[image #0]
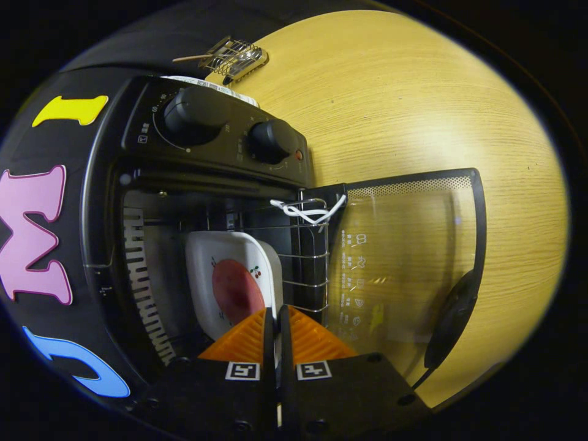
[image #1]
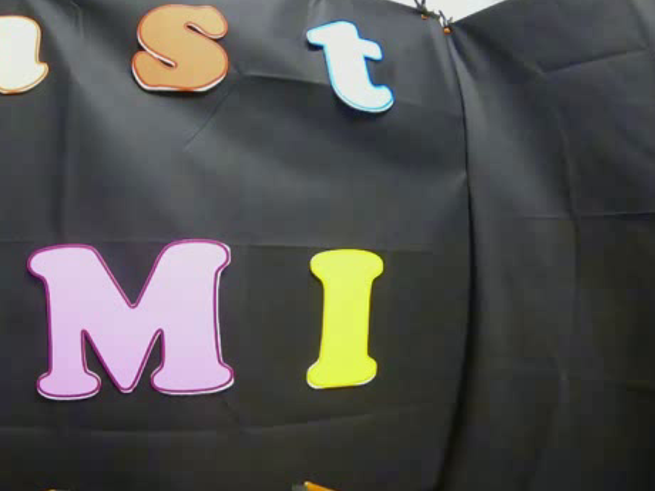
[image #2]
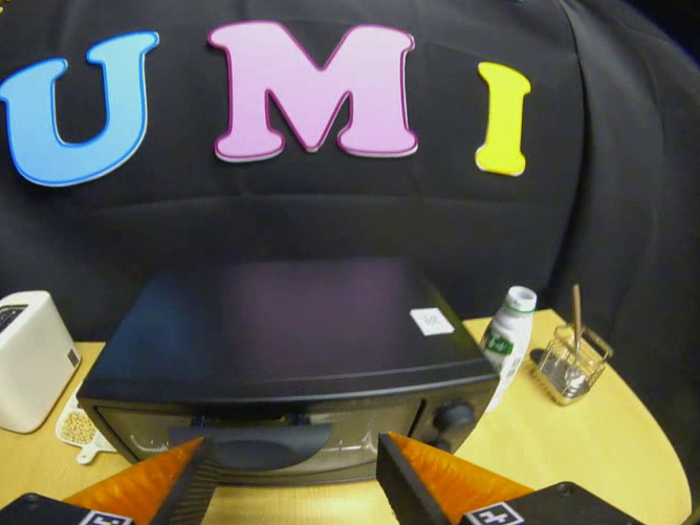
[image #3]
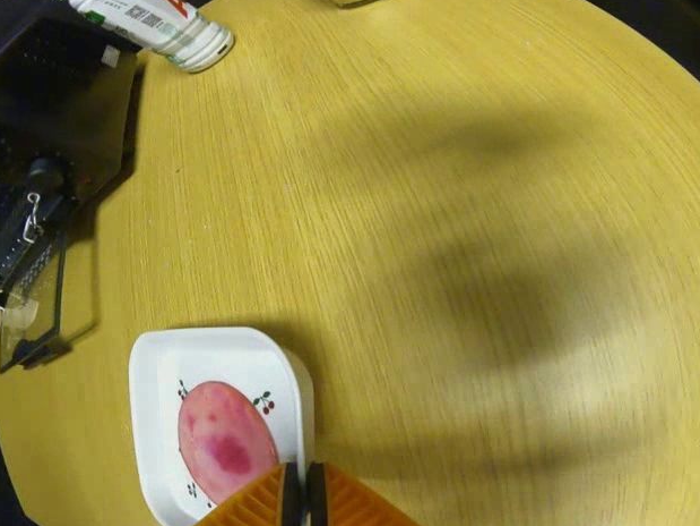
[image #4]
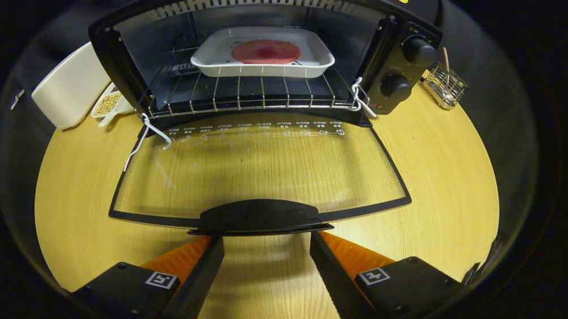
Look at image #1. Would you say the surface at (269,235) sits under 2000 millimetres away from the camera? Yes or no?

Yes.

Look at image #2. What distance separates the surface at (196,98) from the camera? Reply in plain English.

The camera sees the surface at (196,98) at a depth of 506 millimetres.

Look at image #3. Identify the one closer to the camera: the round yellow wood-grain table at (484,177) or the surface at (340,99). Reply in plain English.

Looking at the round yellow wood-grain table at (484,177) and the surface at (340,99), the camera sits closer to the round yellow wood-grain table at (484,177).

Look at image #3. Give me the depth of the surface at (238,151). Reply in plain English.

The distance between the lens and the surface at (238,151) is 238 millimetres.

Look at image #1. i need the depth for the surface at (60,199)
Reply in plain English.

The camera's distance to the surface at (60,199) comes out to 753 millimetres.

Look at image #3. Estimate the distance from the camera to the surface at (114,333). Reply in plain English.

The surface at (114,333) is at a depth of 266 millimetres.

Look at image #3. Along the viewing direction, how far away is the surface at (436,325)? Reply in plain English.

In camera coordinates, the surface at (436,325) has a depth of 169 millimetres.

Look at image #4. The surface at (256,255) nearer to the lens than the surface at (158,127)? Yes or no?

Yes.

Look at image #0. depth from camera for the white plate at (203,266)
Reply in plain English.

The white plate at (203,266) sits 197 millimetres from the camera.

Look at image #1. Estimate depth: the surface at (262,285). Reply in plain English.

From the lens, the surface at (262,285) is about 892 millimetres away.

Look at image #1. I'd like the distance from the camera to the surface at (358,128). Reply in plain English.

From where the picture was taken, the surface at (358,128) is about 1028 millimetres away.

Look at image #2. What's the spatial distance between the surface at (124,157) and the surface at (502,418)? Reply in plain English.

Between the surface at (124,157) and the surface at (502,418), the distance is 769 millimetres.

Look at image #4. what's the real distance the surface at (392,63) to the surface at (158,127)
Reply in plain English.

The real-world distance between the surface at (392,63) and the surface at (158,127) is approximately 276 millimetres.

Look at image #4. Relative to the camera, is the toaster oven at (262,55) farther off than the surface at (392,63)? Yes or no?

Yes.

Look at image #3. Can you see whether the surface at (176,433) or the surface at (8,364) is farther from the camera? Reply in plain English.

In terms of distance to the camera, between the surface at (176,433) and the surface at (8,364) the larger belongs to the surface at (8,364).

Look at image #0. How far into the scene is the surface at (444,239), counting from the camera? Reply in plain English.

The distance between the lens and the surface at (444,239) is 145 millimetres.

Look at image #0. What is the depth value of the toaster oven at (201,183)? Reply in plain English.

The toaster oven at (201,183) appears at a camera distance of 102 millimetres.

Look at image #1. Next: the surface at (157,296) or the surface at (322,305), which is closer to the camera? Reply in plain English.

In the comparison between the surface at (157,296) and the surface at (322,305), the closer to the camera is the surface at (157,296).

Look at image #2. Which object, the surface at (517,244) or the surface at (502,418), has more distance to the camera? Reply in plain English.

Between the surface at (517,244) and the surface at (502,418), the one lying at greater depth is the surface at (517,244).

